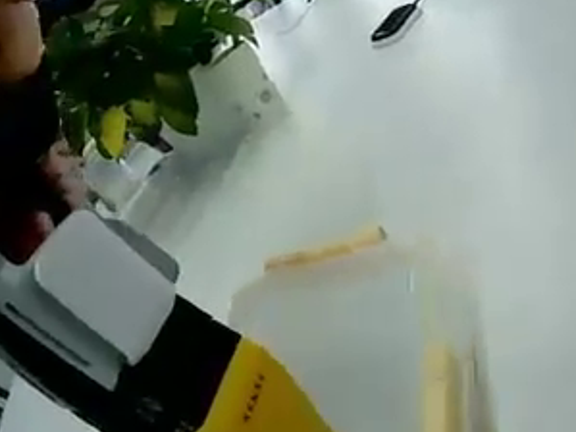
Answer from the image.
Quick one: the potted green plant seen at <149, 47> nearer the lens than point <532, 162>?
no
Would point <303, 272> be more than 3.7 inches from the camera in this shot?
yes
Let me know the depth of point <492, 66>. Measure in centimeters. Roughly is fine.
34
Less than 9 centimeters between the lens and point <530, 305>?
no
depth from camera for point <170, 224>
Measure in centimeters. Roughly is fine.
55
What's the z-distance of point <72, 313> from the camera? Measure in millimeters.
75
